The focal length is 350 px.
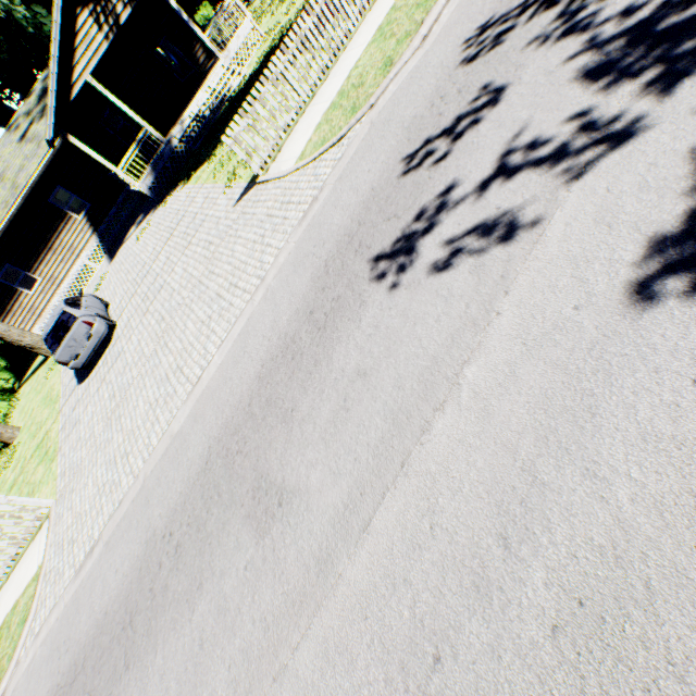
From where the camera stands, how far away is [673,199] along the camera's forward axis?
285cm

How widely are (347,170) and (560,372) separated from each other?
17.7 ft

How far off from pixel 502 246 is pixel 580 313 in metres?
1.14

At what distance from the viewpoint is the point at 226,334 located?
684 centimetres

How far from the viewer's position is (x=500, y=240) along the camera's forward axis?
3738 mm

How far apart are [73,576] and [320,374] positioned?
264 inches

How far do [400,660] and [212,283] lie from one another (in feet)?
25.7

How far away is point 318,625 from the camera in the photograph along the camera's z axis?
326cm

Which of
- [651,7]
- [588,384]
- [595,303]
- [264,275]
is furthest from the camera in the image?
[264,275]

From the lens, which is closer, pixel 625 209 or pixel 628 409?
pixel 628 409

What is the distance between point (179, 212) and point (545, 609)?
1573cm

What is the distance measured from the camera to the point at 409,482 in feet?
10.8

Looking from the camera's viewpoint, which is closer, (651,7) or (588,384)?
(588,384)

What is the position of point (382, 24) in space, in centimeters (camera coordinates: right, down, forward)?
(81, -764, 822)

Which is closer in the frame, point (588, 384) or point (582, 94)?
point (588, 384)

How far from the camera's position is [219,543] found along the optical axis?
179 inches

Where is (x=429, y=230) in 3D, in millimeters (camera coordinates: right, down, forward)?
(1047, -1524, 4496)

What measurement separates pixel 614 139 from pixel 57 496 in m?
13.3

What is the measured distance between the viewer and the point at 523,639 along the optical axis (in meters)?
2.33

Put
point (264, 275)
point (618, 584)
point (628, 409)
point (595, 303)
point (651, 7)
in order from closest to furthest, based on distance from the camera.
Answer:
point (618, 584)
point (628, 409)
point (595, 303)
point (651, 7)
point (264, 275)

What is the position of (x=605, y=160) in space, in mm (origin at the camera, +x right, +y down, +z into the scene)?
(2486, -1813, 3363)

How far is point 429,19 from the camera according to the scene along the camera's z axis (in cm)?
679

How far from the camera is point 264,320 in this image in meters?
6.15
